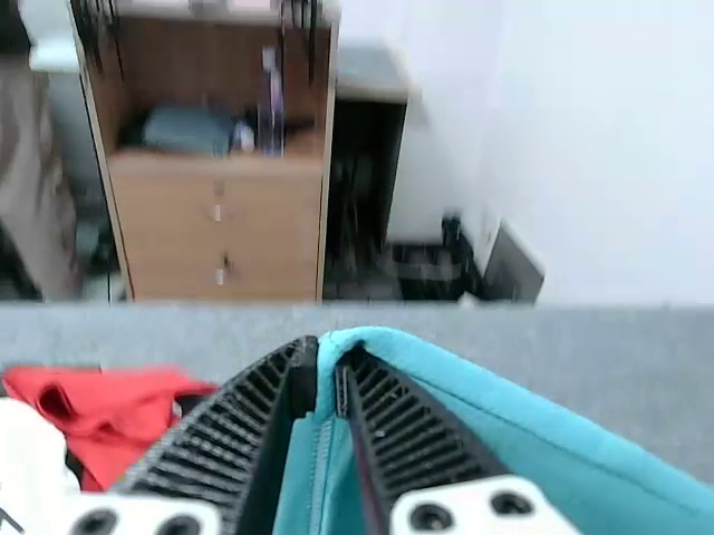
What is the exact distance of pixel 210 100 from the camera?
138.3 centimetres

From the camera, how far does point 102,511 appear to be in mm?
71

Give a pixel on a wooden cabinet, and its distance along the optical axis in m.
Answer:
(212, 212), 1.333 m

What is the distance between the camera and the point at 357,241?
201.3 centimetres

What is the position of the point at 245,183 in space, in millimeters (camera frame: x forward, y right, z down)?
(1304, -247, -199)

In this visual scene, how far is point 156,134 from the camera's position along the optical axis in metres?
1.289

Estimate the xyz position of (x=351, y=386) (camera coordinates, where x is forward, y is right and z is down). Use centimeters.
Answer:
(10.9, 0.2, 2.7)

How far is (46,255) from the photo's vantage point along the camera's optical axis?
4.837ft

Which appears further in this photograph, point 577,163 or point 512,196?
point 512,196

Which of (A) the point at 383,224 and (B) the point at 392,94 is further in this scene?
(A) the point at 383,224

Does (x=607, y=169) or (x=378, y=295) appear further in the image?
(x=378, y=295)

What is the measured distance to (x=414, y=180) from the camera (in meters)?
1.850

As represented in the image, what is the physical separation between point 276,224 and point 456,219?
0.826 m

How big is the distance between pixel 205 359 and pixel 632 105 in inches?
36.37

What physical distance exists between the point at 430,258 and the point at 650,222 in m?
0.993

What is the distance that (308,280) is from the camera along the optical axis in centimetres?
146.8

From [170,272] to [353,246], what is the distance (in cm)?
77.7

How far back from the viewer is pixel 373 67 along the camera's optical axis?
5.117ft

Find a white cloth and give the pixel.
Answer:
[28,457]
